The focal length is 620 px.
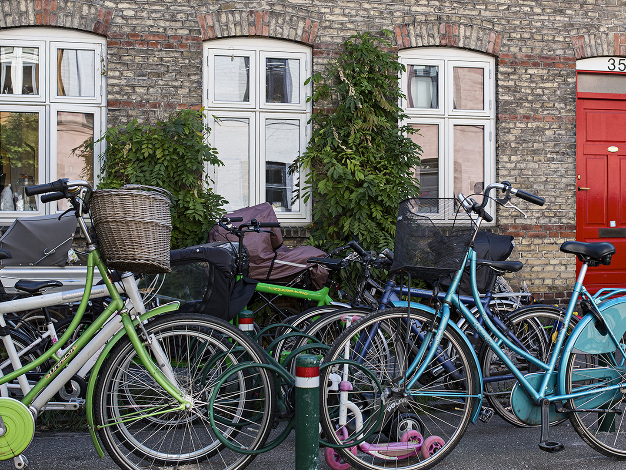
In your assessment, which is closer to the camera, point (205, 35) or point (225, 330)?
point (225, 330)

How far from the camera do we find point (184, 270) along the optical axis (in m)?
4.34

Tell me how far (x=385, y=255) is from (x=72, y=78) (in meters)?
4.45

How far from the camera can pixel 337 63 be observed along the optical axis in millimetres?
7010

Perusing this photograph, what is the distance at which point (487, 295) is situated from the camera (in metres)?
4.40

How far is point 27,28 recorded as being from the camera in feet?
22.1

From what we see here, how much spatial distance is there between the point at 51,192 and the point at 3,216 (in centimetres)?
358

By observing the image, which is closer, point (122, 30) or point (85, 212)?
point (85, 212)

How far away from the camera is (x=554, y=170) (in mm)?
7510

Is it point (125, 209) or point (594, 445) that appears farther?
point (594, 445)

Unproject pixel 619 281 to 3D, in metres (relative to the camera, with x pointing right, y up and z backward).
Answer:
(3.84, -0.58, -7.70)

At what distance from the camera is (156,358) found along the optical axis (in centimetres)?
317

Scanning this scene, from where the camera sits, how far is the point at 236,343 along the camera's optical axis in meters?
3.26

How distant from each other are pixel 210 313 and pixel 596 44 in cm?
602

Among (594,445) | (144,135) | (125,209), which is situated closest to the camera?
(125,209)

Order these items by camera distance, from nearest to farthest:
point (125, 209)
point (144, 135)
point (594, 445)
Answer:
point (125, 209) → point (594, 445) → point (144, 135)

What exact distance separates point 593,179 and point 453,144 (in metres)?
1.85

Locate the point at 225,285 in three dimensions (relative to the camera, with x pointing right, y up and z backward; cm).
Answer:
(-61, -36, -435)

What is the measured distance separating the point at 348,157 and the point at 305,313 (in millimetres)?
2580

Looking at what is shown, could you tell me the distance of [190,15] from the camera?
22.6ft

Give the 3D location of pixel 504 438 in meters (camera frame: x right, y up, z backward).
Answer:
(1.26, -1.34, -4.06)

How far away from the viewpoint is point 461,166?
24.9 feet

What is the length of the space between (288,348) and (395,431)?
1.15 m
